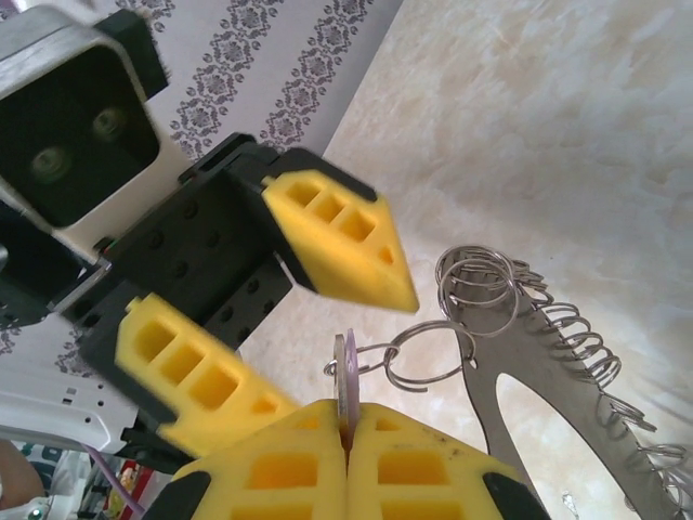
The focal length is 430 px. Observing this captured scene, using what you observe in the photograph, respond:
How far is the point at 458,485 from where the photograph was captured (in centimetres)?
6.0

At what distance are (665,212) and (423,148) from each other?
27.5 centimetres

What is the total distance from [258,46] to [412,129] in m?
0.358

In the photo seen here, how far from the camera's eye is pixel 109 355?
0.116 meters

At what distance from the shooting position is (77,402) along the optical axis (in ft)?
1.370

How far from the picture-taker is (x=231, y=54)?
69.2 centimetres

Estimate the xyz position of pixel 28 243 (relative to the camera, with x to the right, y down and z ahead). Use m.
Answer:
(-0.157, -0.011, 0.207)

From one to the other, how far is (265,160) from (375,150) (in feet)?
1.451

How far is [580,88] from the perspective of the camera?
317 millimetres

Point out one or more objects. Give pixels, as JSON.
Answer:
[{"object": "keyring", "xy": [541, 347]}]

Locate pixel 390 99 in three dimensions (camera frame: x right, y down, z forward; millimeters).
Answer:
(62, -234, 602)

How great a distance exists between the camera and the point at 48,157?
109 mm

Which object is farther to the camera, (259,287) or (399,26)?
(399,26)

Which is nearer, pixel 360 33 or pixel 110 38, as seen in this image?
pixel 110 38

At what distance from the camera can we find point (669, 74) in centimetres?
26.2

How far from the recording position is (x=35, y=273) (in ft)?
0.695

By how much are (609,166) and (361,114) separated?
46.0cm

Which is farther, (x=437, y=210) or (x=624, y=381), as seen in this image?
(x=437, y=210)
